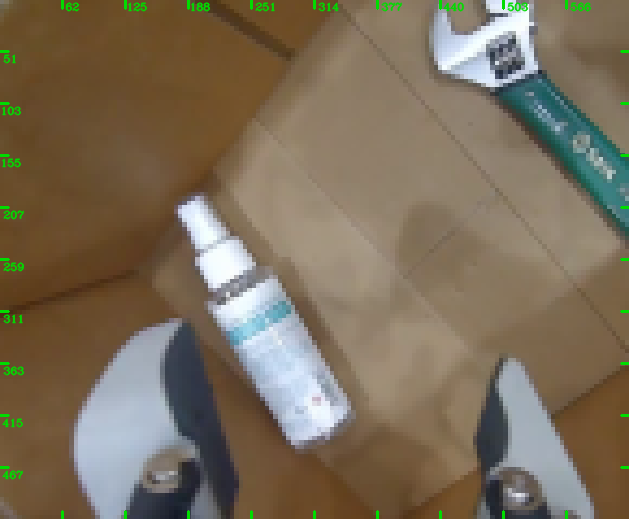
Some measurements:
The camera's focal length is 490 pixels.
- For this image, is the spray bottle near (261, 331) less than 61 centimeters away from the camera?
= yep
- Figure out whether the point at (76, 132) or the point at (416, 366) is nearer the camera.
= point at (76, 132)
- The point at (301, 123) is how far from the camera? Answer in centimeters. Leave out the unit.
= 25.8
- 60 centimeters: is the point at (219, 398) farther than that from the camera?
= nope
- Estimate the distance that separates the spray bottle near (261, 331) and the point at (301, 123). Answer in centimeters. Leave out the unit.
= 10.5
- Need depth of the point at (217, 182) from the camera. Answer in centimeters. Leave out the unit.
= 27.4
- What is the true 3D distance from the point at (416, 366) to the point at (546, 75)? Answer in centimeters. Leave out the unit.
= 14.9
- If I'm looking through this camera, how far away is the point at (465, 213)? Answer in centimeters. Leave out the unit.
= 24.2
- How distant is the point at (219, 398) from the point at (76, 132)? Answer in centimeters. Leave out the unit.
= 15.3
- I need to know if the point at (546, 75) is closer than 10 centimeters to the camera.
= nope
